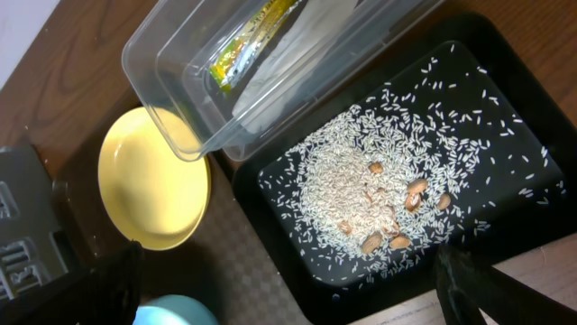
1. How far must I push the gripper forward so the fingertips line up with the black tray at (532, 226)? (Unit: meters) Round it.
0.13
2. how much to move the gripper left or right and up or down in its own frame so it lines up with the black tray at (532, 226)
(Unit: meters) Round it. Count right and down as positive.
0.21, 0.08
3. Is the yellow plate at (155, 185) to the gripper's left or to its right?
left
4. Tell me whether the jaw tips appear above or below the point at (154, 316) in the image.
Above.
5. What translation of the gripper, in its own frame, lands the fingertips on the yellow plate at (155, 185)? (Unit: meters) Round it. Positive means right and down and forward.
-0.18, 0.12, 0.27
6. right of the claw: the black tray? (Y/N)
Y.
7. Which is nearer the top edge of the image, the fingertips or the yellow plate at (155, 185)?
The yellow plate at (155, 185).
